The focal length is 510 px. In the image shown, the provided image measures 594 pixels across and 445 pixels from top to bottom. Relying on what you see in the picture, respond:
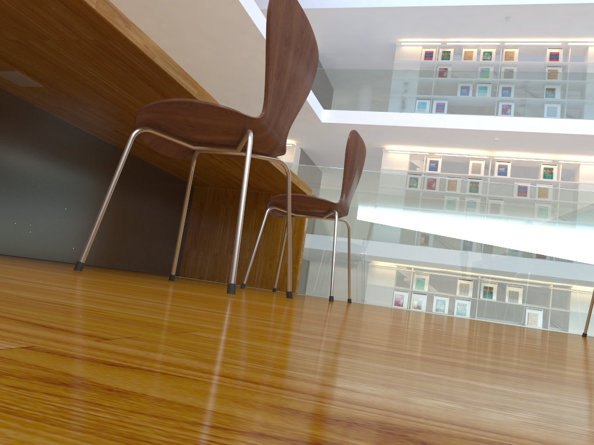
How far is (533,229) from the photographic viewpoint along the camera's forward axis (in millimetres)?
2790

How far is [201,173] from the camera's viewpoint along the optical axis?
8.93 feet

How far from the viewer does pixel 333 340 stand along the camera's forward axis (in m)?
0.30

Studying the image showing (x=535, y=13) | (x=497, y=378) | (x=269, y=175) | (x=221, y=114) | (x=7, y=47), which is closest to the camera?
(x=497, y=378)

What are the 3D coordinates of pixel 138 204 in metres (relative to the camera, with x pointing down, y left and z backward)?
(-0.09, 0.80, -2.60)

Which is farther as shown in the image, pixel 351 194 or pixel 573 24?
pixel 573 24

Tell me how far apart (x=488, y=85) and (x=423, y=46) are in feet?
6.60

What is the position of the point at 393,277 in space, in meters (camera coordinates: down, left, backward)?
(0.31, -0.54, -2.89)

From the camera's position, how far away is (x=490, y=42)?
8943 mm

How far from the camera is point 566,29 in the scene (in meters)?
8.32

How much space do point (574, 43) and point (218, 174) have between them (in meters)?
8.24

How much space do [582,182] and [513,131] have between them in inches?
68.3

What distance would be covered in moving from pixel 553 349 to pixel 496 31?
9.24m

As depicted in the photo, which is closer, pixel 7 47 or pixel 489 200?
pixel 7 47

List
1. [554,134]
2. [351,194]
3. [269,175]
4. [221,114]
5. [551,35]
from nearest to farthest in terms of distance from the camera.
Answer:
[221,114]
[351,194]
[269,175]
[554,134]
[551,35]

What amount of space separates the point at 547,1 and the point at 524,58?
3.50 meters

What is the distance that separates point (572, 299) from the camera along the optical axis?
270 cm

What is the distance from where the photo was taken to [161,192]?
2.79 m

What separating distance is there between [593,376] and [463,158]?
9120mm

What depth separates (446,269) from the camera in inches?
112

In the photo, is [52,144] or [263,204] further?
[263,204]

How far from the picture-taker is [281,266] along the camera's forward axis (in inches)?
114

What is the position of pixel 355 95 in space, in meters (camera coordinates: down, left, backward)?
(-2.08, -0.95, -8.41)
